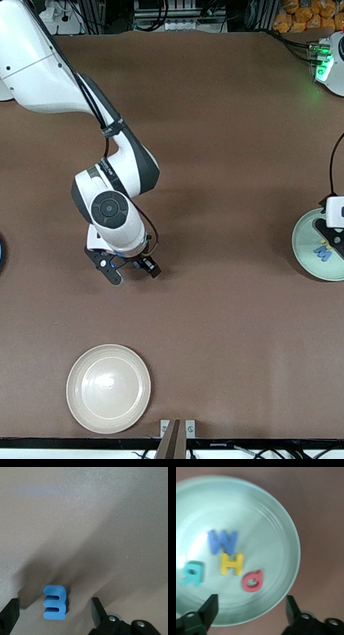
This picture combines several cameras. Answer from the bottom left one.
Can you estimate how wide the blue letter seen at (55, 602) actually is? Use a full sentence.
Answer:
The true width of the blue letter seen at (55, 602) is 2.4 centimetres.
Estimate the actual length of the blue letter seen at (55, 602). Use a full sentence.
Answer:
The maximum extent of the blue letter seen at (55, 602) is roughly 3.8 centimetres.
